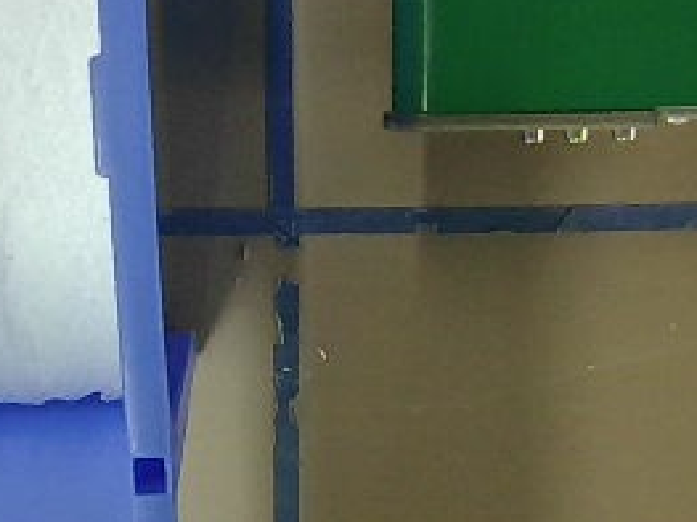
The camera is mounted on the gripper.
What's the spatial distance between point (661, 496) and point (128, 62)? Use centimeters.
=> roughly 29.4 centimeters
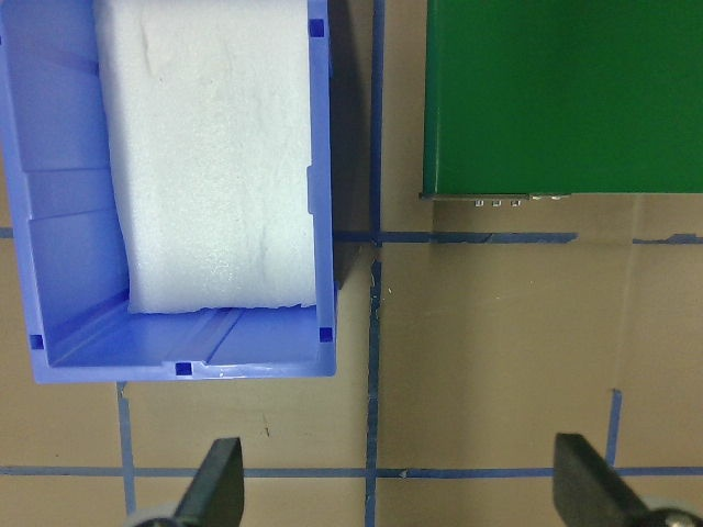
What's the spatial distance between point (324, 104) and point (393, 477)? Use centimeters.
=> roughly 38.8 centimeters
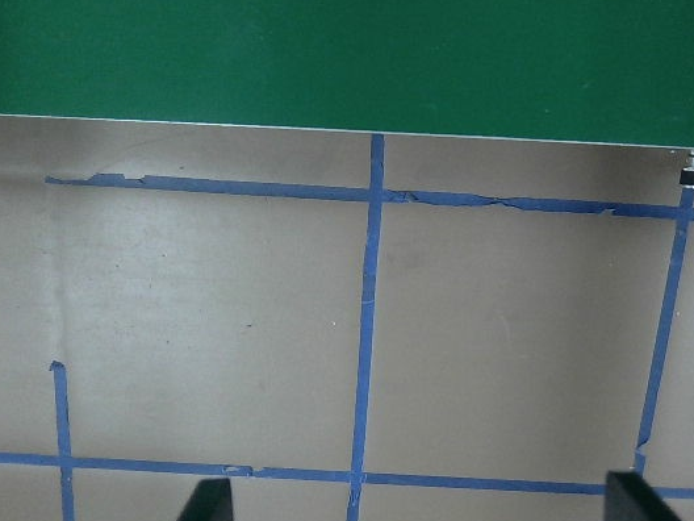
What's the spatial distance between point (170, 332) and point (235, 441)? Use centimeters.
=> roughly 10.7 centimeters
